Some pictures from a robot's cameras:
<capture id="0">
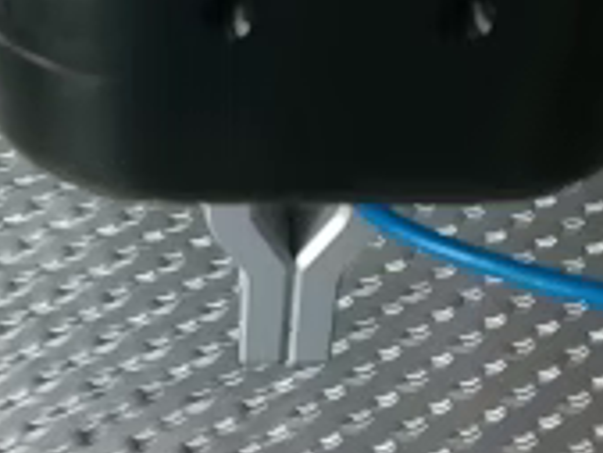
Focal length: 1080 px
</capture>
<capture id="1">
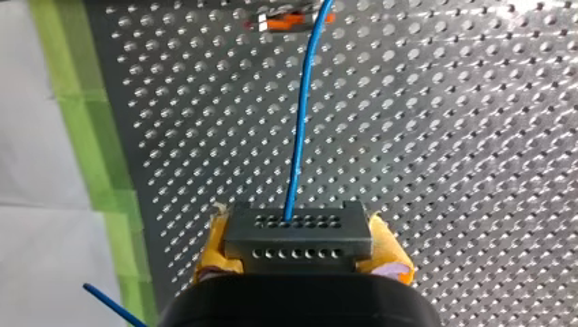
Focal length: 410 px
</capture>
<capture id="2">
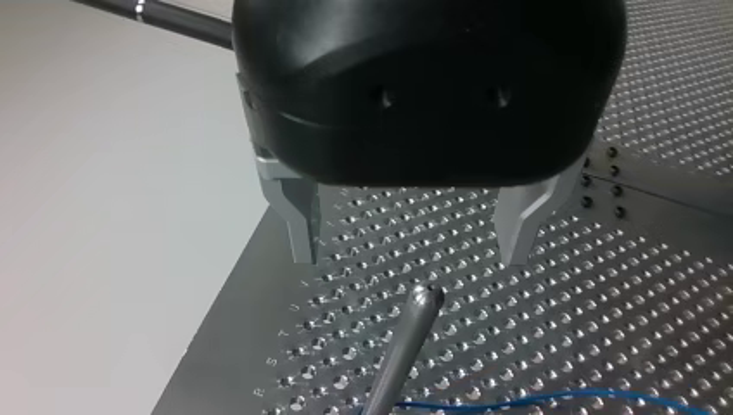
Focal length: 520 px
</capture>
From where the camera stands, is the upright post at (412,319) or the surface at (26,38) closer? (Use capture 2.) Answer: the upright post at (412,319)
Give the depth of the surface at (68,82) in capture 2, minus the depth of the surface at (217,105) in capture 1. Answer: 4.8 in
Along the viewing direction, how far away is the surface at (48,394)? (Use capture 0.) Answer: 16.1 in
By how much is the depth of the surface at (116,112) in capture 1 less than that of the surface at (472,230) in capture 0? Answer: 2.8 in
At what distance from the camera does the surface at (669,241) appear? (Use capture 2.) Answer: 18.1 in
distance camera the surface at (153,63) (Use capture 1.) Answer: 14.2 in
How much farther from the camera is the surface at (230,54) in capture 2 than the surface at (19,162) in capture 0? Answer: 4.4 in
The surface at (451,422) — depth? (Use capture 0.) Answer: 16.1 in
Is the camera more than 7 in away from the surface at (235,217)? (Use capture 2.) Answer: yes
